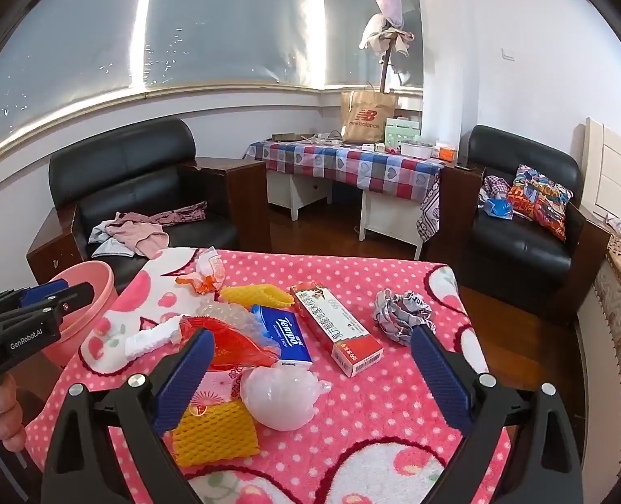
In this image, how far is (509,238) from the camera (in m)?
0.826

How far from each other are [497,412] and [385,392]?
0.196m

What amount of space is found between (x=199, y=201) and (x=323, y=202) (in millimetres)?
1210

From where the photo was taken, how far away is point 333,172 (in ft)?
4.497

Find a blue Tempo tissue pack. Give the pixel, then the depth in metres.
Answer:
(283, 337), 0.244 metres

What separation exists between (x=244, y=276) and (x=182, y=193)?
0.957m

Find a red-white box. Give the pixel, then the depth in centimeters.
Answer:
(336, 329), 26.3 centimeters

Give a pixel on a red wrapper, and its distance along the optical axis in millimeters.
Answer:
(234, 343), 157 millimeters

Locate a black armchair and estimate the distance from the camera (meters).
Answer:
(524, 216), 0.890 meters

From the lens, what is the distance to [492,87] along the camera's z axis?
106.5cm

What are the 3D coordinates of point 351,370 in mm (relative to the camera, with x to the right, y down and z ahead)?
(40, 117, 228)

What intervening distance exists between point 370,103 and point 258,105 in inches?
31.77

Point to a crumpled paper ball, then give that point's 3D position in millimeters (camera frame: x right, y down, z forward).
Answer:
[401,312], at (97, 64, 249)

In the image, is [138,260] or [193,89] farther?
[193,89]

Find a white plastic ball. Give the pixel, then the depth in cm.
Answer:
[281,402], 16.7 cm

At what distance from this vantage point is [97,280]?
37.2 cm

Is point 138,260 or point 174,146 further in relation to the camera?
point 174,146

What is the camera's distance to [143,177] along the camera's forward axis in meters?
0.980

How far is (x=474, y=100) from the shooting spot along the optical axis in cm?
119.0

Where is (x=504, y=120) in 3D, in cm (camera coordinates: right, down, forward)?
(128.6, -88.3, 111.8)

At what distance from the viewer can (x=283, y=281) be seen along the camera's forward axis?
369mm

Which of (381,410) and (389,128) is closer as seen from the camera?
(381,410)

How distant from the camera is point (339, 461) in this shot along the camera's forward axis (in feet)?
0.510
